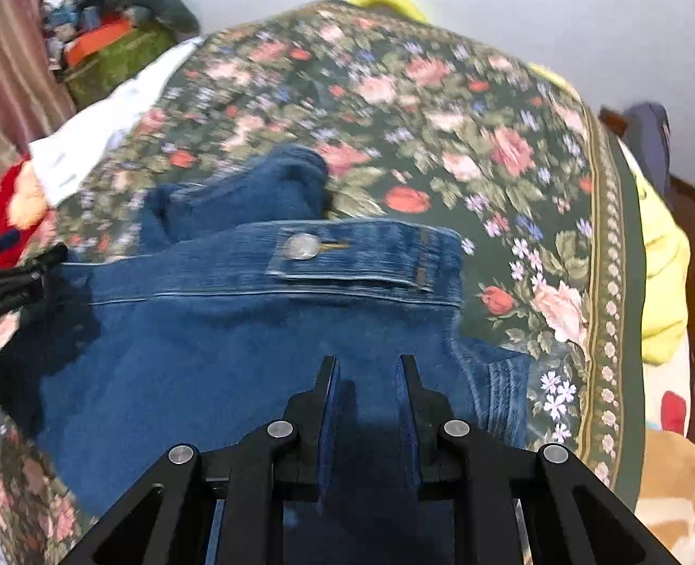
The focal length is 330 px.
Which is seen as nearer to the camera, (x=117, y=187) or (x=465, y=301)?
(x=465, y=301)

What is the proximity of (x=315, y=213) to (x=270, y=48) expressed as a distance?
1.402 feet

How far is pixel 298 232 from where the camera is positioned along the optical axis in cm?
17.1

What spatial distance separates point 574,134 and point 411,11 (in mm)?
1007

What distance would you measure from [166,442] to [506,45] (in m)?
1.408

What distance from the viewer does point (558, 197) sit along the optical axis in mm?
248

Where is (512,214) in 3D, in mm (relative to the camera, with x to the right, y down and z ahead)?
(127, -53, 228)

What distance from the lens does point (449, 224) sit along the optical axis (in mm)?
210

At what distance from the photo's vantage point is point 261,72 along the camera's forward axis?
411 mm

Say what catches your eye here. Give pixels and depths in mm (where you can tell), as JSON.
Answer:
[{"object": "jeans", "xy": [236, 347]}, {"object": "floral blanket", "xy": [473, 131], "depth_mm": 272}]

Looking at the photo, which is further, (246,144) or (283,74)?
(283,74)

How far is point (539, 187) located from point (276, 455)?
0.292 meters

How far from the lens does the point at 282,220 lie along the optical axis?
0.590ft

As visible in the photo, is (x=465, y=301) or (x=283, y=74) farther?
(x=283, y=74)

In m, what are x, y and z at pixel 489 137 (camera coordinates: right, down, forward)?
(0.133, -0.137, 0.269)

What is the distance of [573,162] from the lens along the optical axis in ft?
0.885

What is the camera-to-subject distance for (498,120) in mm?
284

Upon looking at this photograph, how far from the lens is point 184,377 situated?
156mm
